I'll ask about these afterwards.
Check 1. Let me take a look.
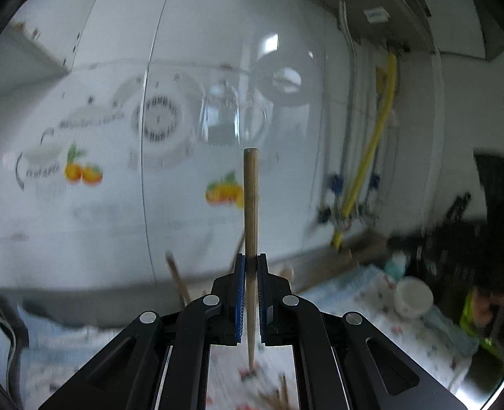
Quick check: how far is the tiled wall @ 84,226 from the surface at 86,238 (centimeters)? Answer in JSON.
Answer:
{"result_cm": 2.1}
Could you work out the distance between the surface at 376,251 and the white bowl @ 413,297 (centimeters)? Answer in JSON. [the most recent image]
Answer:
{"result_cm": 21.1}
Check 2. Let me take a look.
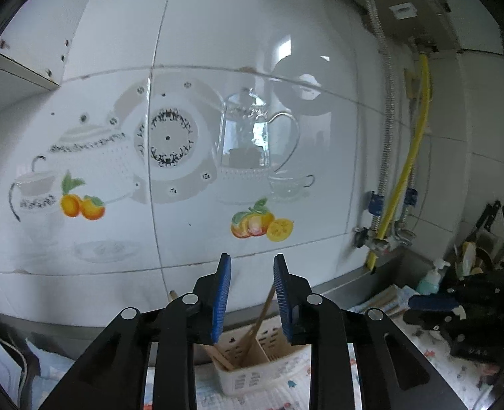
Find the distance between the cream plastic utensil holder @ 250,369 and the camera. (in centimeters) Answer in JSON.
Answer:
{"result_cm": 18.8}
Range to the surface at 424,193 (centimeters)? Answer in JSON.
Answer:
{"result_cm": 44.0}
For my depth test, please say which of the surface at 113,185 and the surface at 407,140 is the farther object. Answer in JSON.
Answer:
{"result": "surface at 407,140"}
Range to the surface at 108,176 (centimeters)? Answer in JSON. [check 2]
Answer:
{"result_cm": 19.0}
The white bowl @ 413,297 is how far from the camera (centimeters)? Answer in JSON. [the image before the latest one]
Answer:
{"result_cm": 39.9}
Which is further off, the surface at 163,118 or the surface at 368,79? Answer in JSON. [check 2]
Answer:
{"result": "surface at 368,79"}
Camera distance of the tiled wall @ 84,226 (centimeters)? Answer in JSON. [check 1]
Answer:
{"result_cm": 23.4}
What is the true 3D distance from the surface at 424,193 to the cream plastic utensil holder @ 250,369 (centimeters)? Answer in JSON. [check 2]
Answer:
{"result_cm": 60.8}
